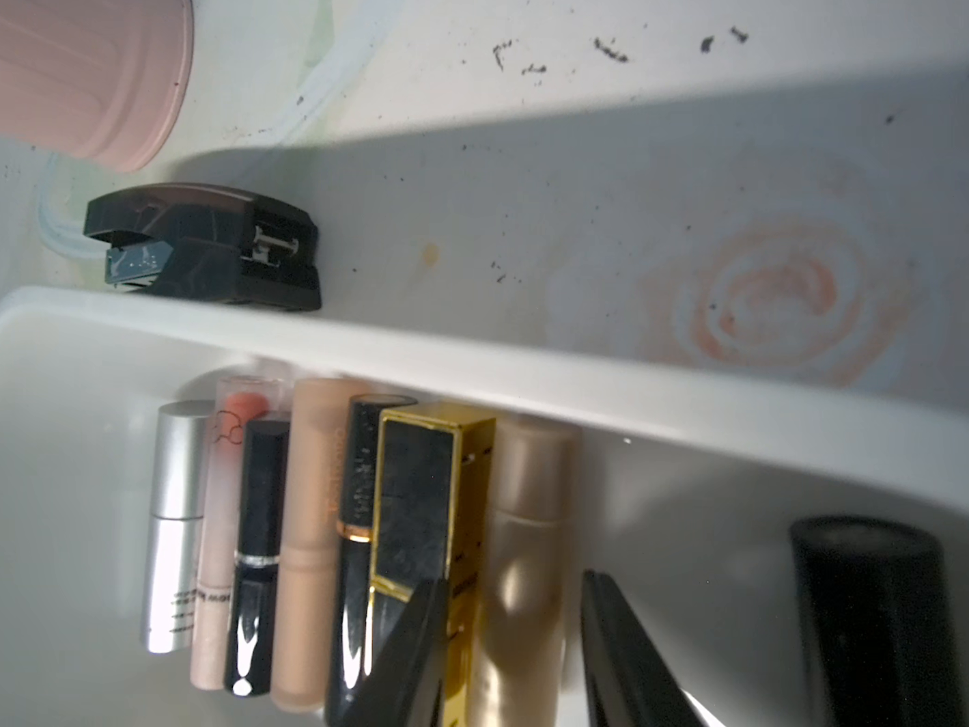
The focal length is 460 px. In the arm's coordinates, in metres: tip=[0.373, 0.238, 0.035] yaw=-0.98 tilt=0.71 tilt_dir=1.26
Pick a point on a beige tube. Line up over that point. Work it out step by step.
Beige tube: at (533, 474)
Spot straight below the gripper: (503, 593)
Offset right in the image ≈ 0.007 m
Offset up in the image ≈ 0.024 m
Image right, in the arm's axes = (cos(yaw), sin(yaw)) = (cos(-0.98), sin(-0.98)) = (0.557, -0.830)
Image up, in the arm's axes = (-sin(yaw), cos(yaw)) = (0.830, 0.557)
Move = offset right × image right + offset up × image up = 0.007 × (0.557, -0.830) + 0.024 × (0.830, 0.557) = (0.024, 0.008) m
Target = tip + move = (0.373, 0.238) + (0.024, 0.008) = (0.397, 0.246) m
Distance to move = √(0.024² + 0.008²) = 0.025 m
Lined up before the move (within 0.02 m)? 0.025 ≥ 0.02, so no
